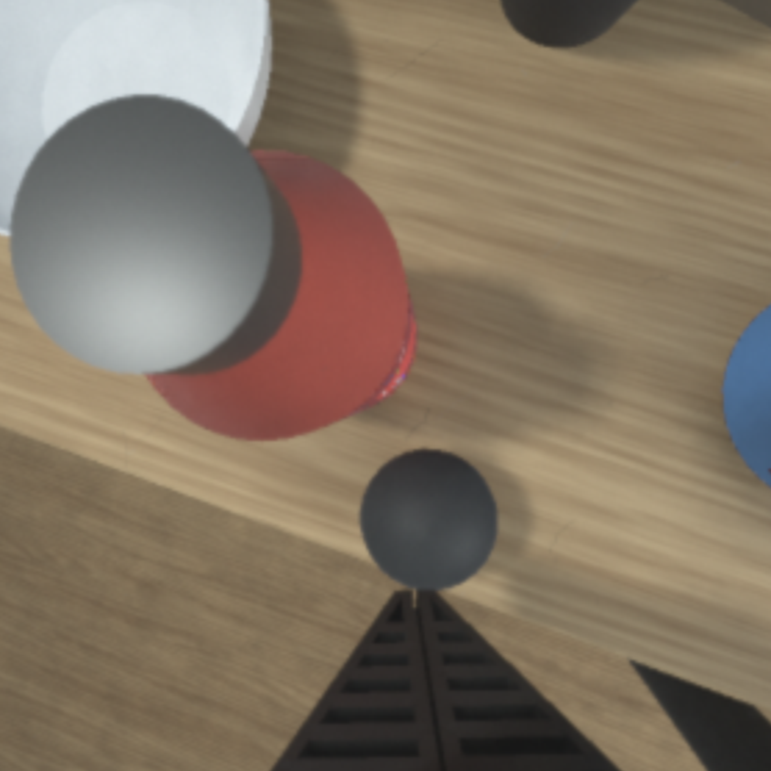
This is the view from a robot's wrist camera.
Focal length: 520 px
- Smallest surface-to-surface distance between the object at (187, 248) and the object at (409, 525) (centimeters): 1.8 cm
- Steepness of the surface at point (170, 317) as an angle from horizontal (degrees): 0 degrees
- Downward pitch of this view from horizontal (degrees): 85 degrees
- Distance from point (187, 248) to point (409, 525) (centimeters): 10.7 cm
